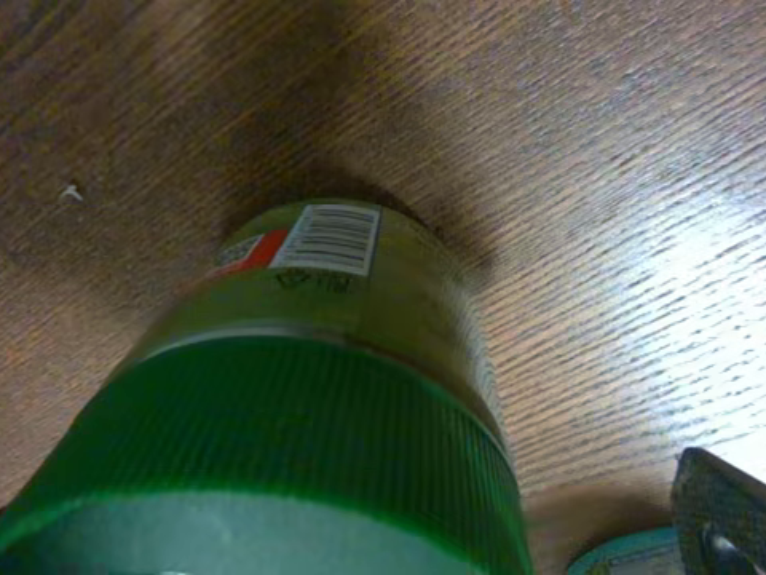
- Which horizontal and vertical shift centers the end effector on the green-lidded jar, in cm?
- To point right at the green-lidded jar, I need to shift 0.8 cm left and 3.5 cm up.
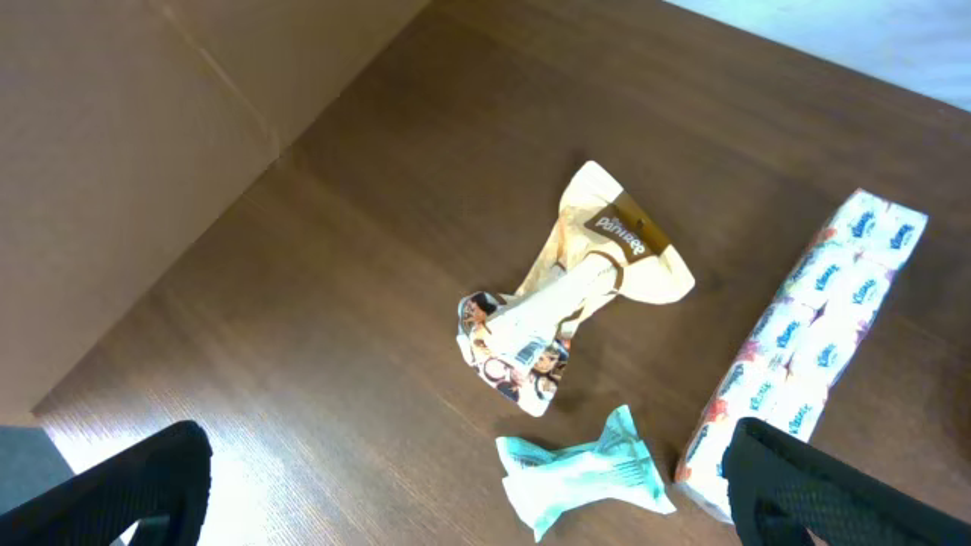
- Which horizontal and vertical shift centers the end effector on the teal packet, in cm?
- To point right at the teal packet, I need to shift 5.4 cm right and 23.0 cm down.
